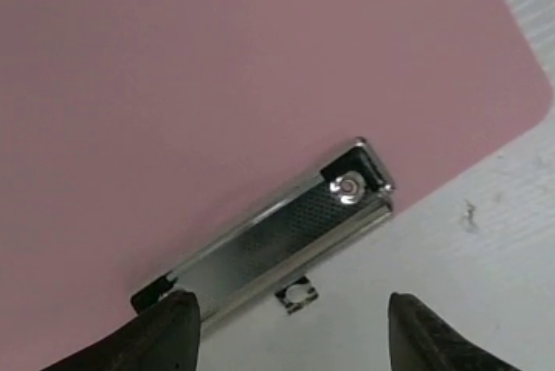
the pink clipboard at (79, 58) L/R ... Left
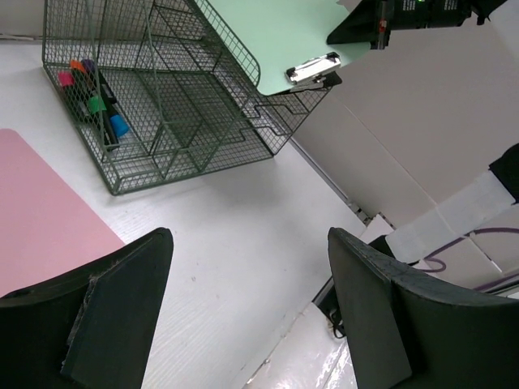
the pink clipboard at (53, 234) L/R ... Left
